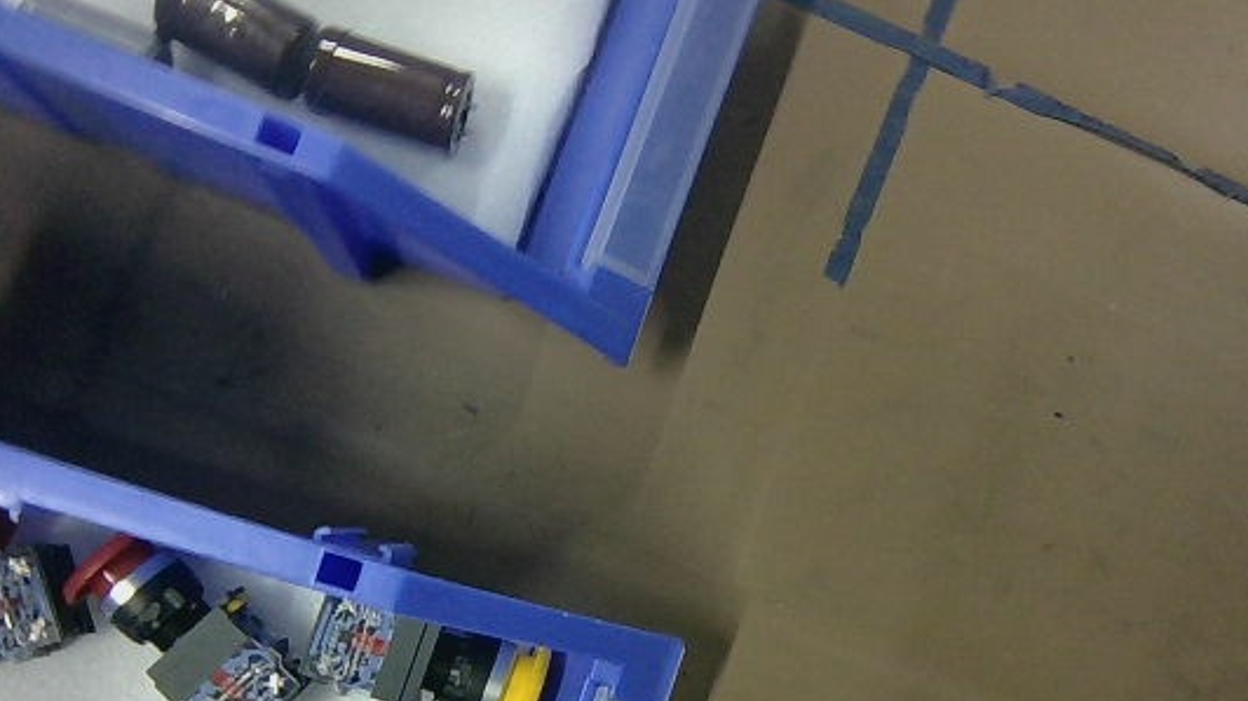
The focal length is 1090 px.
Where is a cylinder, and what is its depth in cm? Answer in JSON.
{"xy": [381, 85], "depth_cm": 37.2}
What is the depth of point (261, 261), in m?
0.41
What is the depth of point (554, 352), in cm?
42.4
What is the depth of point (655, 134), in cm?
36.8
